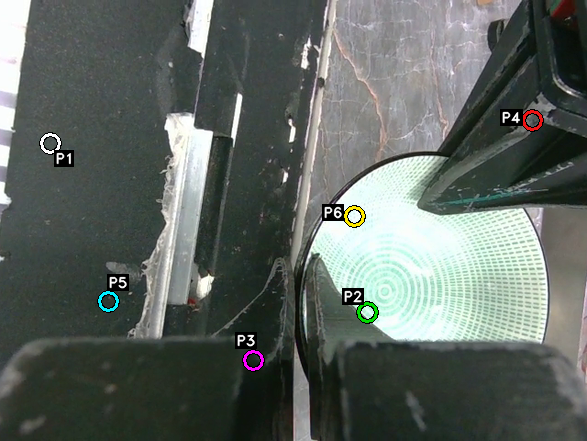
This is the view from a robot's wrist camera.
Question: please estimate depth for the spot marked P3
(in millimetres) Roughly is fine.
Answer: Somewhere near 40 millimetres.

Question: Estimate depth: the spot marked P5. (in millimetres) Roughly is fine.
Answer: About 138 millimetres.

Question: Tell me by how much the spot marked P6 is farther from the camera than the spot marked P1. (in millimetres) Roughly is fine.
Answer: 31 millimetres behind.

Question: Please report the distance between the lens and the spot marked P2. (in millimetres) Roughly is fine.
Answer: It's roughly 168 millimetres from the lens.

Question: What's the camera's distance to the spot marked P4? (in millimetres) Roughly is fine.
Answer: Its depth is about 102 millimetres.

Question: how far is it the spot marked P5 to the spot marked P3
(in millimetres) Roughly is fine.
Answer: Somewhere around 116 millimetres.

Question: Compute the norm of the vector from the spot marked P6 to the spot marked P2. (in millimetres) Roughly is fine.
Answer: Just about 44 millimetres.

